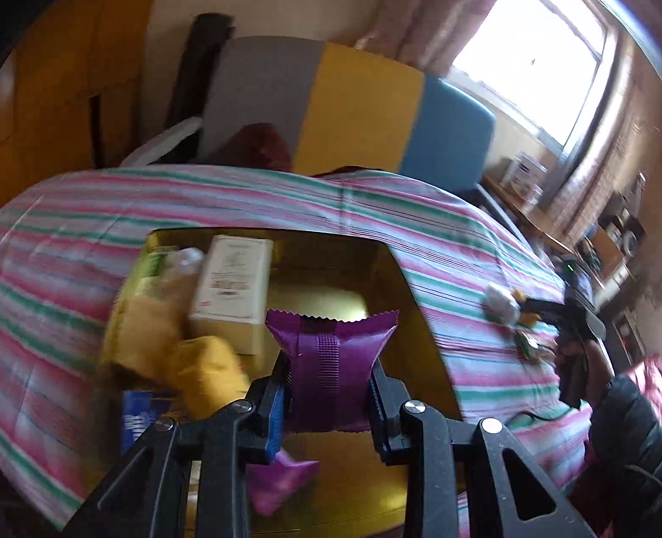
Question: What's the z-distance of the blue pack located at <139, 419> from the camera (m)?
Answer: It's about 0.124 m away.

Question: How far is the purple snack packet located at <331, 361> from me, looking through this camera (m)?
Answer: I'd estimate 0.095 m.

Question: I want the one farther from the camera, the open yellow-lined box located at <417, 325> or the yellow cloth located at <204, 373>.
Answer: The open yellow-lined box is further away.

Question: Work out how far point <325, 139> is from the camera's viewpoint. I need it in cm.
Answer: The camera is 84.7 cm from point <325, 139>.

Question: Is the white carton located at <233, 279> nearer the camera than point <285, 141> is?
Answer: Yep

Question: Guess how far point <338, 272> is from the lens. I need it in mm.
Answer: The camera is 320 mm from point <338, 272>.

